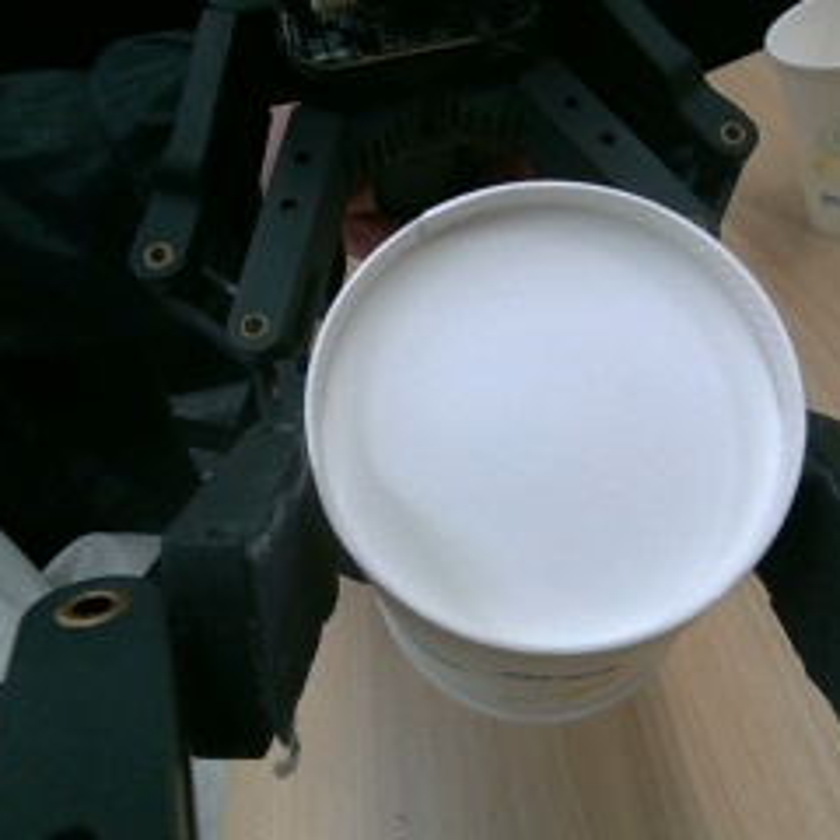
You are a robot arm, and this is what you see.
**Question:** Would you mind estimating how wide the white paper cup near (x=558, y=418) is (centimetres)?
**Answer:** 5.3

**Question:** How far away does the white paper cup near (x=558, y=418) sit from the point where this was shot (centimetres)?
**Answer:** 8.5

